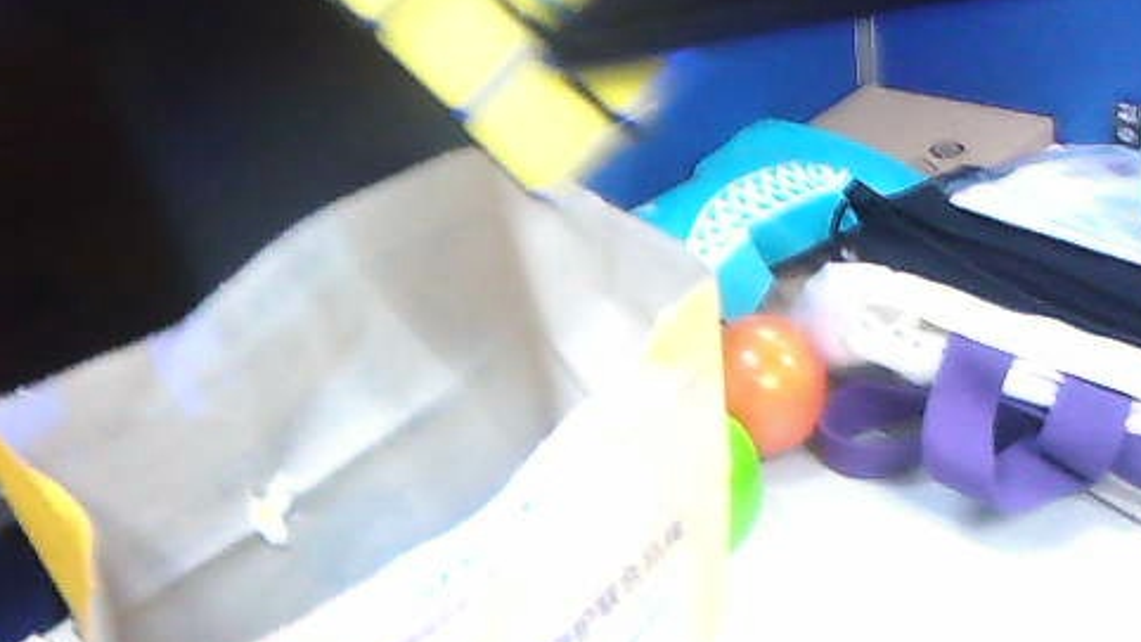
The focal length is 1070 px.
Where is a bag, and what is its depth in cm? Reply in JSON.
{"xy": [379, 531], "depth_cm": 30.6}
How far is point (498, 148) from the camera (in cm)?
17.2
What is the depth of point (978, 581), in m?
0.501
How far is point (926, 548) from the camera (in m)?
0.522
